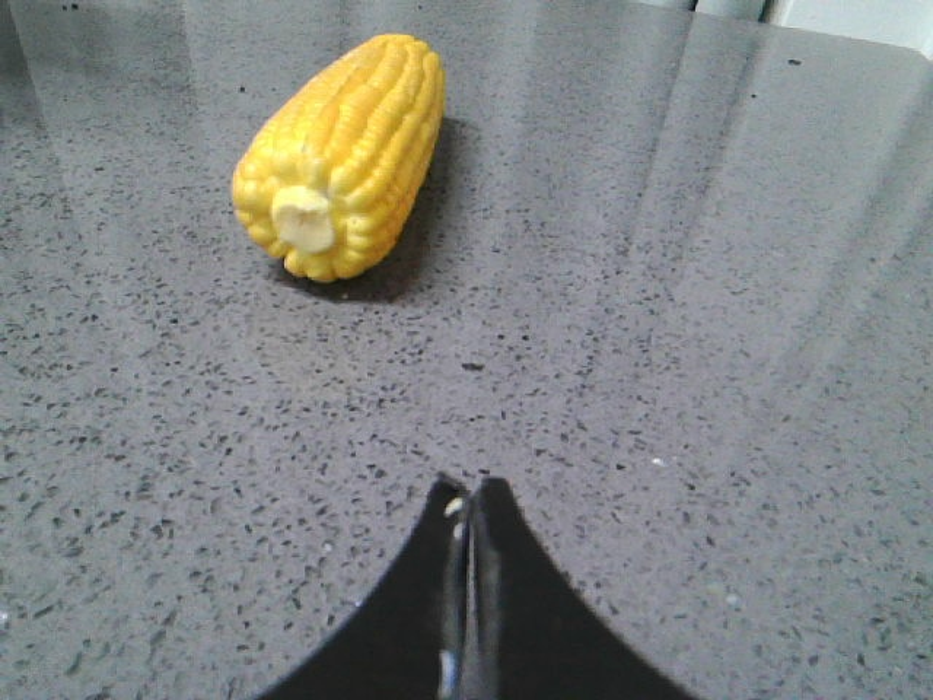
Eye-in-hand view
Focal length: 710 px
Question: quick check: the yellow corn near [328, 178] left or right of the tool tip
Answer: It's left for the yellow corn near [328, 178].

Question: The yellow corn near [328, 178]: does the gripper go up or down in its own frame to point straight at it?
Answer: Shift up.

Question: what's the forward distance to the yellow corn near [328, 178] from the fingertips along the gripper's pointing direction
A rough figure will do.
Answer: About 10 centimeters.

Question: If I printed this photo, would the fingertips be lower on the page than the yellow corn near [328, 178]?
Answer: Yes.

